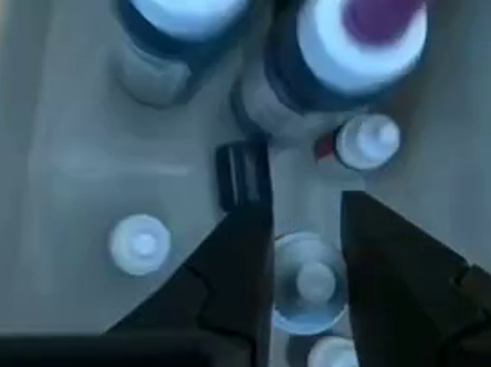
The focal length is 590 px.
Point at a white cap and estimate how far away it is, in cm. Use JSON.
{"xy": [139, 238], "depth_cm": 19.1}
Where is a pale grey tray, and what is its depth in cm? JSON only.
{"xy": [90, 158], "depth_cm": 20.9}
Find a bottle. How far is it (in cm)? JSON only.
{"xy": [182, 0], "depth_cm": 12.5}
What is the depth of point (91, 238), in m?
0.204
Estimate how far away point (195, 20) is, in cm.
12.8
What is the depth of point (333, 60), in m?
0.134
